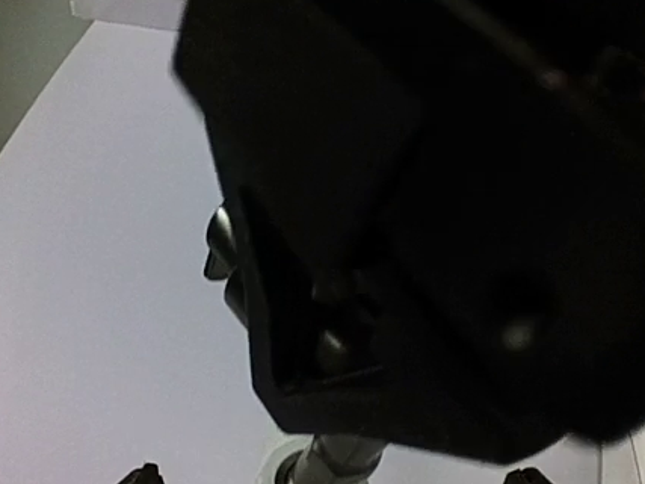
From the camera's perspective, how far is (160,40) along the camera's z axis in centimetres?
88.4

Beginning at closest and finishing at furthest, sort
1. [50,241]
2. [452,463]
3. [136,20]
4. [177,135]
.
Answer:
1. [452,463]
2. [50,241]
3. [177,135]
4. [136,20]

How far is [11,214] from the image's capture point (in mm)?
645

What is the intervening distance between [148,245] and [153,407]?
0.706ft

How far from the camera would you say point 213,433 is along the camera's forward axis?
0.53 m

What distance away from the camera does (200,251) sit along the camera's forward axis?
655 millimetres

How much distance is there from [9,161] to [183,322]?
0.40 m

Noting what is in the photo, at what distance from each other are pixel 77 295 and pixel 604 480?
68.9cm

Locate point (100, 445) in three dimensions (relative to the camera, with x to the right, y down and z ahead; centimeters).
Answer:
(-24.6, 22.4, 50.4)

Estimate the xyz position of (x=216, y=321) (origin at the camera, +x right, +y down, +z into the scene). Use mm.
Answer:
(-127, 95, 606)

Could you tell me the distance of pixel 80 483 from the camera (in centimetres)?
47.7

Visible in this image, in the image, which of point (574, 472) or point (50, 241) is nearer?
point (574, 472)

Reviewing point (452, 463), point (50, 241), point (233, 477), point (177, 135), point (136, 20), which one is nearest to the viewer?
point (233, 477)

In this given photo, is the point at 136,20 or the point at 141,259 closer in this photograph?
the point at 141,259

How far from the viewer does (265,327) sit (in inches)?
3.92

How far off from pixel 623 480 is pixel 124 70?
96.6cm

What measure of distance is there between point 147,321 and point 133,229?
0.14 m

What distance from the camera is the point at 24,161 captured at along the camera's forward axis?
2.290 ft

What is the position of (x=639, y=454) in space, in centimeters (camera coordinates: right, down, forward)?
(35.2, 23.8, 46.5)

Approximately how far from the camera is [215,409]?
0.55 metres

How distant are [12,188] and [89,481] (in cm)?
43.9

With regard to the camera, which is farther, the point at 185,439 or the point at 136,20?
the point at 136,20

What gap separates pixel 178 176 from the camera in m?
0.71
